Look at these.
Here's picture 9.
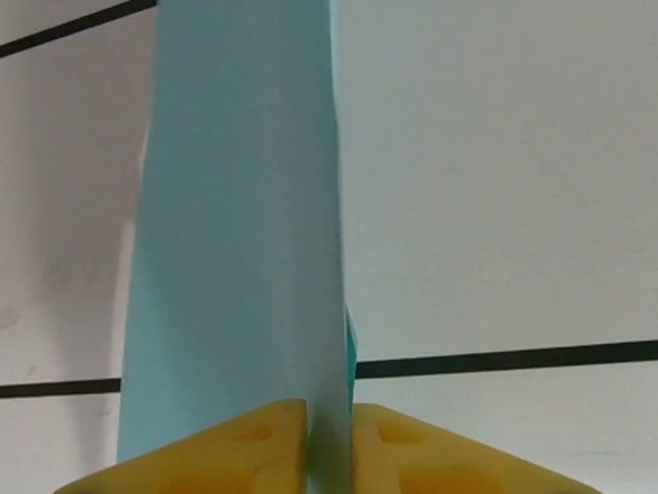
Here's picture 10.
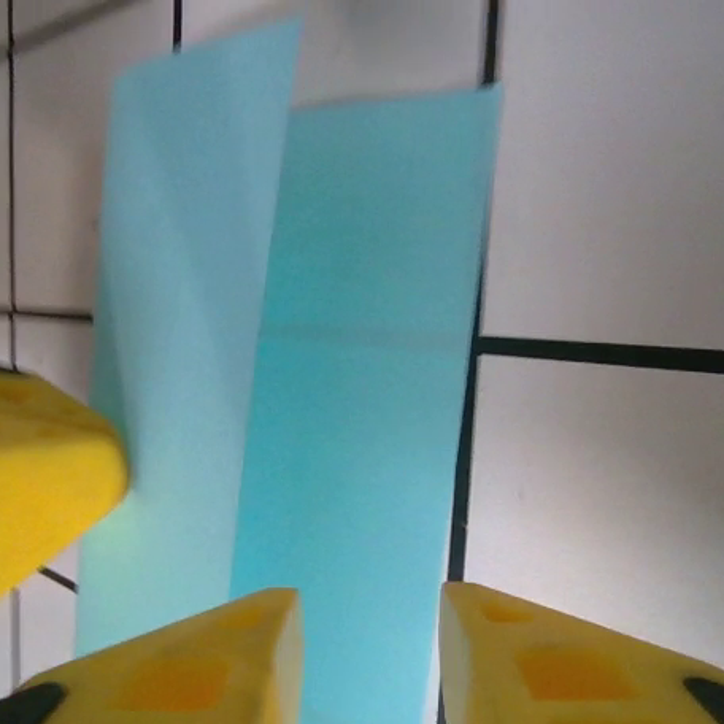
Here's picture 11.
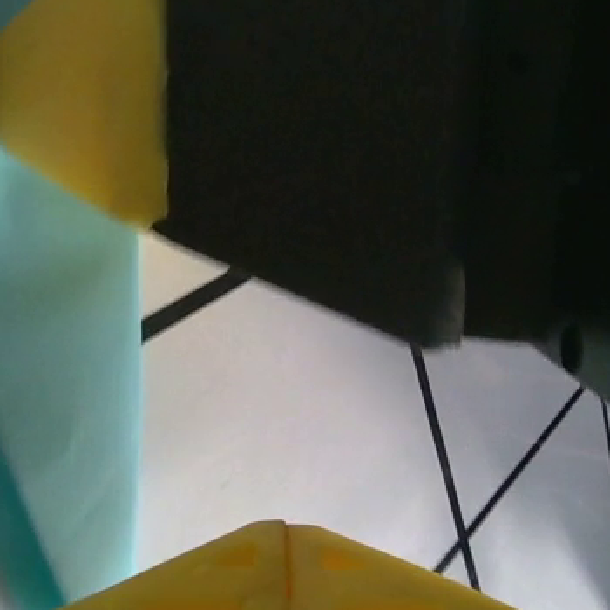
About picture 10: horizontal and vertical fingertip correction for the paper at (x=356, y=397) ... 0.2 centimetres to the left / 0.3 centimetres up.
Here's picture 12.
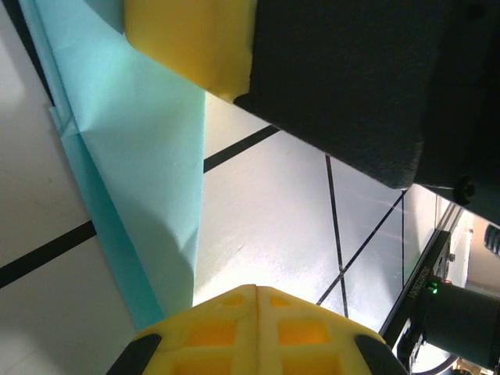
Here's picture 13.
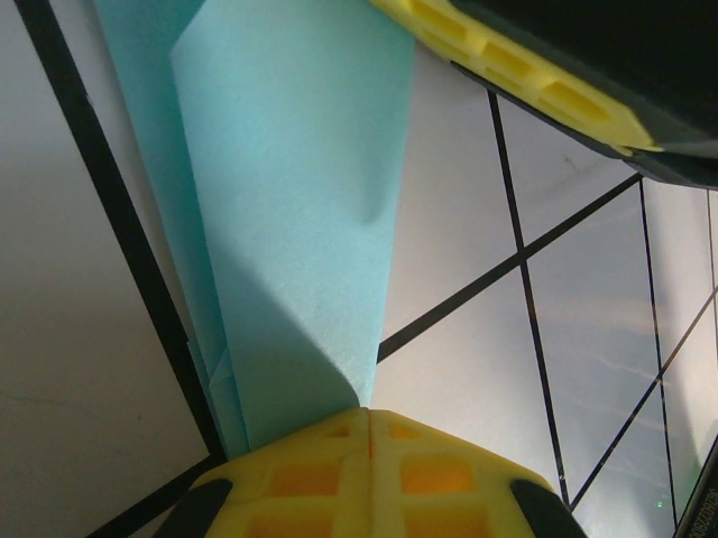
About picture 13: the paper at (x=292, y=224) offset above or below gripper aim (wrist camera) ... 4.4 centimetres up.
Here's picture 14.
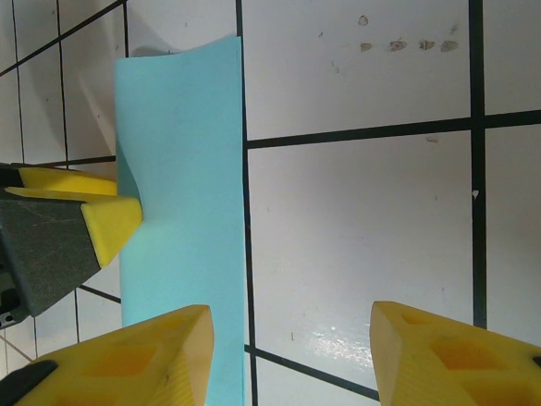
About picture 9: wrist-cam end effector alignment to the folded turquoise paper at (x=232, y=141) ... 2.2 centimetres to the left / 2.0 centimetres up.
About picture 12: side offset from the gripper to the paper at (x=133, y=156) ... 3.1 centimetres to the left.
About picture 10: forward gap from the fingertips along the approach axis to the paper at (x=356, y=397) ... 6.6 centimetres.
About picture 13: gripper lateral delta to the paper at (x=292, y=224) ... 1.3 centimetres to the left.
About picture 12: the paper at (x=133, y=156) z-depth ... 7.9 centimetres.
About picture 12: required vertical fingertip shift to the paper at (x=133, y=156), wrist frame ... 4.5 centimetres up.
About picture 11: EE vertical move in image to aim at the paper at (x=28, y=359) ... Up.
